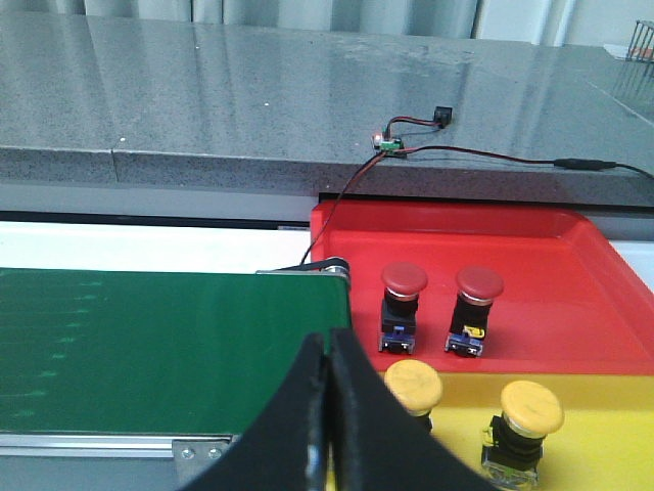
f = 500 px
In camera coordinates, the point at x=616, y=309 has a depth of 50.9 cm.
In terms of distance to the camera, between the point at x=575, y=464 and the point at x=296, y=382 the larger belongs to the point at x=575, y=464.
Seen from the camera, the point at x=148, y=326 lies at a depth of 36.1 cm.
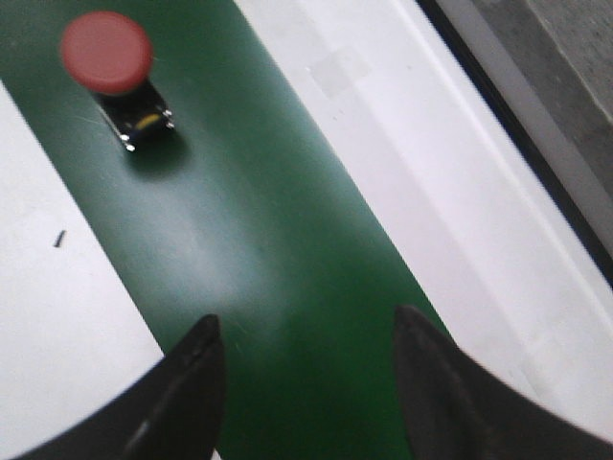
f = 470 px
In camera coordinates, the point at x=45, y=269 has a depth of 32.0 cm.
Seen from the camera, the point at x=215, y=79 lies at a depth of 29.5 cm.
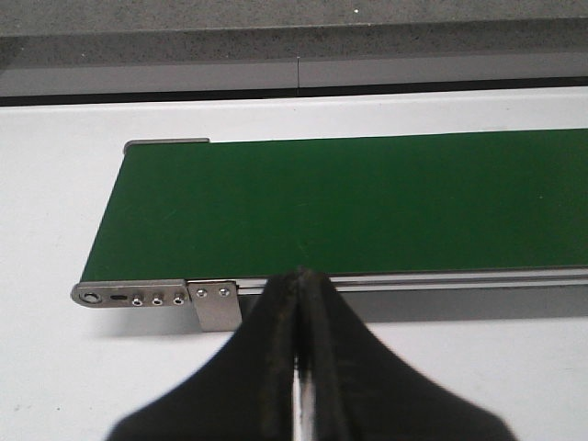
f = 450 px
In camera coordinates, the point at x=495, y=103 has a depth of 56.0 cm.
Seen from the camera, the point at x=163, y=342 lies at a depth of 35.8 cm.
